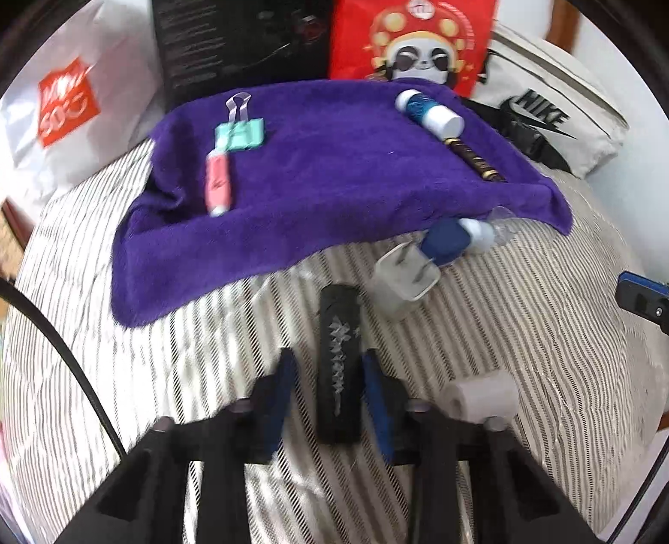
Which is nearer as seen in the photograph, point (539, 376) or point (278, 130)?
point (539, 376)

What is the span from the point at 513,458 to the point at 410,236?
0.144 m

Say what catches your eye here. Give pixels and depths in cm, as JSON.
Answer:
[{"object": "white roll", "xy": [480, 396], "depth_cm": 9.4}, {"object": "blue tin", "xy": [446, 244], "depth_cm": 13.0}, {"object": "small white bottle", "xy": [478, 233], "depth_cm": 15.2}, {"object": "teal binder clip", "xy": [240, 134], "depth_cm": 20.3}, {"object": "dark tube", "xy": [476, 160], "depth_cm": 21.7}, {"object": "purple towel", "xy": [332, 175], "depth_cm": 19.3}]

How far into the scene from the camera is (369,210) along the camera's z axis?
0.141 metres

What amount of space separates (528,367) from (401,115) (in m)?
0.286

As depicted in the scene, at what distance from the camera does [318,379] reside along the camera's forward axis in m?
0.110

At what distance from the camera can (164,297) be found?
0.128 meters

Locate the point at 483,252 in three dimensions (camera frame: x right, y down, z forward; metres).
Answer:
(0.107, -0.015, 0.169)

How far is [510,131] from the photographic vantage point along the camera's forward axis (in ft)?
0.940

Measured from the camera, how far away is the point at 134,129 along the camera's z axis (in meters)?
0.213

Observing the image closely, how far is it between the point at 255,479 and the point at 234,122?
0.263 m

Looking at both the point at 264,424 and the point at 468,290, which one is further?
the point at 468,290

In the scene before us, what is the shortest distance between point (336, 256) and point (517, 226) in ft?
0.551

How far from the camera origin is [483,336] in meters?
0.137

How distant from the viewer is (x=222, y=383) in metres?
0.115

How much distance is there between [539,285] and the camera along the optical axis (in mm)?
161

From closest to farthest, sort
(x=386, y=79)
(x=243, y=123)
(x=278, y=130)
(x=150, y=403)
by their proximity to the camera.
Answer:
(x=150, y=403) < (x=243, y=123) < (x=278, y=130) < (x=386, y=79)

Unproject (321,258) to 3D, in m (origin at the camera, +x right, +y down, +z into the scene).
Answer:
(-0.008, -0.008, 0.157)
